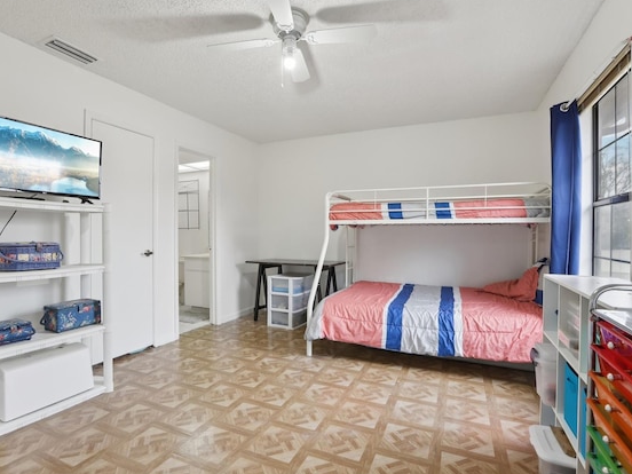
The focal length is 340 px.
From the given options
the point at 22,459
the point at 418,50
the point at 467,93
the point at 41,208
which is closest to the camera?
the point at 22,459

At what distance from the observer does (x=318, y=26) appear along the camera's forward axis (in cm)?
215

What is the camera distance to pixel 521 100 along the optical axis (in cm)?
331

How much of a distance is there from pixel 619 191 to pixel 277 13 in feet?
7.19

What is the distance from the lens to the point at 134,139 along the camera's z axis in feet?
9.98

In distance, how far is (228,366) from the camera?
281 cm

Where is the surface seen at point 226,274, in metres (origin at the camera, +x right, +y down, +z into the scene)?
(-1.13, 0.47, 4.23)

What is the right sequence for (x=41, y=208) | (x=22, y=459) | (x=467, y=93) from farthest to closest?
(x=467, y=93) > (x=41, y=208) > (x=22, y=459)

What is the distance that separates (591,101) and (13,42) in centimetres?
384

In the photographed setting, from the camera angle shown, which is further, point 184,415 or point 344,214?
point 344,214

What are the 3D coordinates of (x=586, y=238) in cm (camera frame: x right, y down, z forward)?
(187, 1, 238)

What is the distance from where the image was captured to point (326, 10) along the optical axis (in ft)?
6.49

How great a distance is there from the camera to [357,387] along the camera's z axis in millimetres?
2480

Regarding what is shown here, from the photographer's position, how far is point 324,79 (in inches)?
112

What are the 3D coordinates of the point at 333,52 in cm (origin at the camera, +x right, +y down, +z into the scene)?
(13, -132, 240)

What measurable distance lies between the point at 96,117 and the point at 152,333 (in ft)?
6.56

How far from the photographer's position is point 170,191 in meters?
3.40

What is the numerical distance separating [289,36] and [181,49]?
0.88m

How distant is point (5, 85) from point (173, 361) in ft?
7.70

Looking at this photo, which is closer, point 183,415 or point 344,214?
point 183,415

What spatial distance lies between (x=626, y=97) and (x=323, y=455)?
8.40ft

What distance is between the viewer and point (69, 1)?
1.86 metres

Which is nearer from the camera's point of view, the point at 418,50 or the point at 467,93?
the point at 418,50
